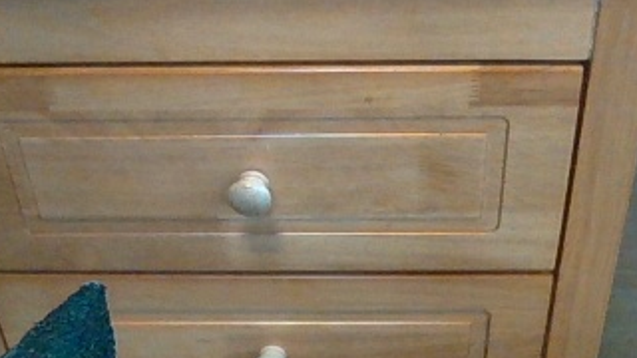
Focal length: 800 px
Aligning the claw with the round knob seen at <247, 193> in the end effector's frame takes 0.071 meters left and 0.184 meters down.
